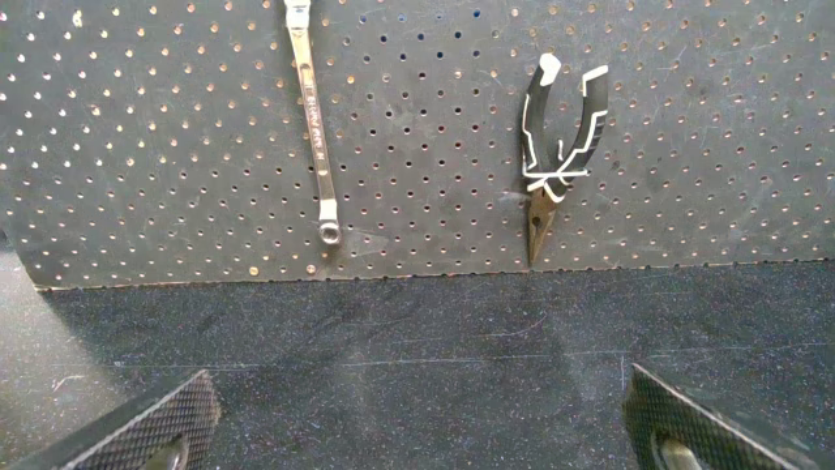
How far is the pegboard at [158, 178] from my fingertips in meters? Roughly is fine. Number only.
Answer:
0.33
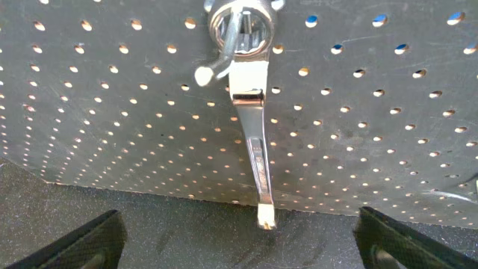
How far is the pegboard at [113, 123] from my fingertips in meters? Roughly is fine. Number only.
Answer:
0.13
